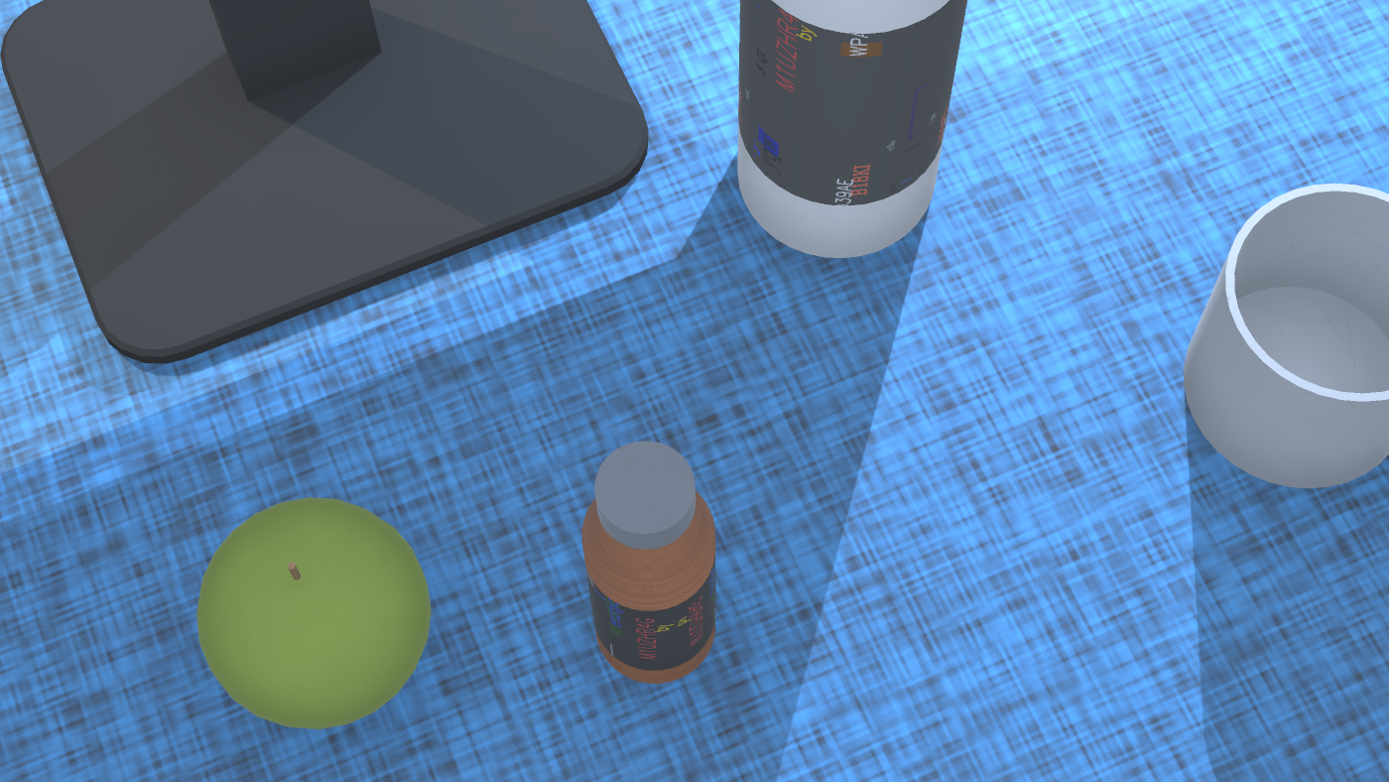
**Question:** Compute the depth of the spot at [873, 243] in camera coordinates.
**Answer:** That's 33.2 inches.

**Question:** Which object lies further away from the lens, the bottle at [650, 564] or the spot at [818, 247]?
**Answer:** The spot at [818, 247].

**Question:** Camera-to-spot at [99, 654] range?
**Answer:** The depth is 31.0 inches.

**Question:** Report the point-to-point distance between the spot at [99, 654] and the bottle at [650, 564].
**Answer:** roughly 8.7 inches

**Question:** From where this photo was taken, how far away is the spot at [128, 207]?
**Answer:** 33.5 inches or so.

